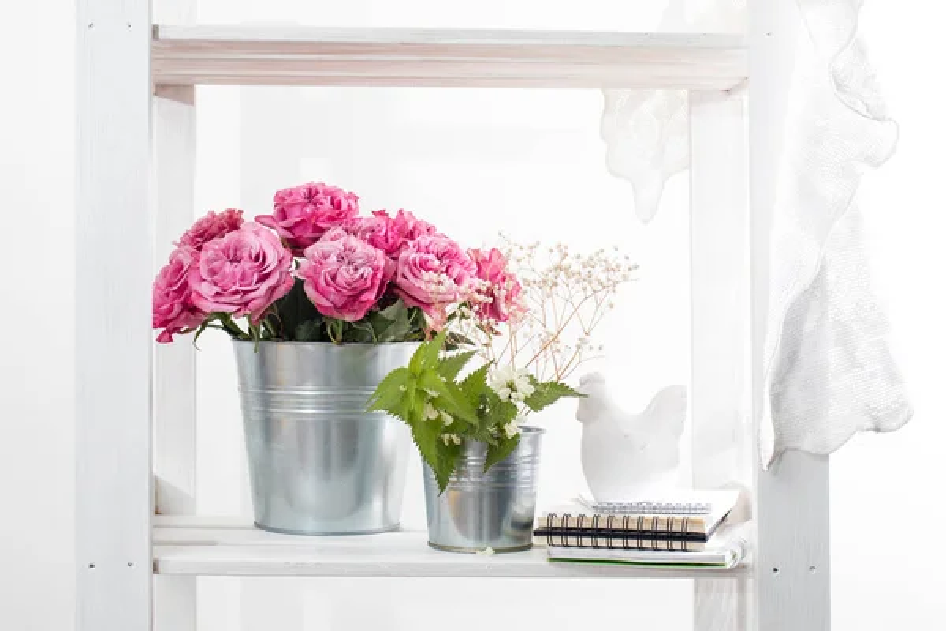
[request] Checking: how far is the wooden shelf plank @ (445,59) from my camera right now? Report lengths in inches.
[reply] roughly 60.7 inches
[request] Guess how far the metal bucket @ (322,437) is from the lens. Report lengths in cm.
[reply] roughly 156.2 centimetres
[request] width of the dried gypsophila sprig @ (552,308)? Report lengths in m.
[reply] roughly 0.135 metres
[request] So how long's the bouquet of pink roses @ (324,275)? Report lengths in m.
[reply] roughly 0.290 metres
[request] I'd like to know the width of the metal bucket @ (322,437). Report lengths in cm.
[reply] roughly 16.2 centimetres
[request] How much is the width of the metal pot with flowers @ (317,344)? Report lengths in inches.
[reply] roughly 11.2 inches
